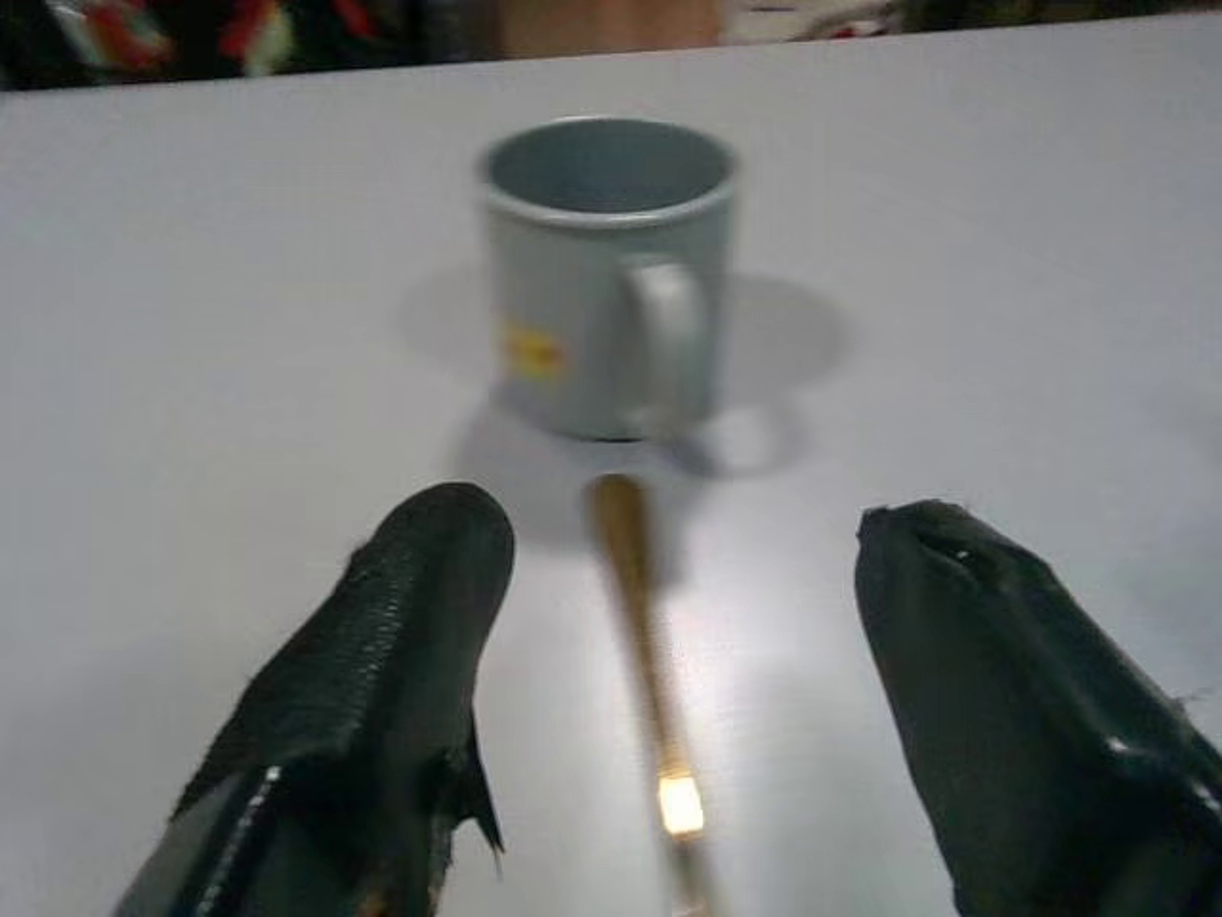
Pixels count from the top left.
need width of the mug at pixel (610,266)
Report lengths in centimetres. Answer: 6.8cm
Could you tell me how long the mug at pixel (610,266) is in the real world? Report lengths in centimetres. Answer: 10.7cm
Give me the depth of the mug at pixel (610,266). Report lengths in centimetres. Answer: 20.5cm
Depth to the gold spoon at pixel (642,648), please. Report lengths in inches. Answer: 7.9in
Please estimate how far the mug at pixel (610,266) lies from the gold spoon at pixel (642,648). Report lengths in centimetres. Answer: 9.9cm
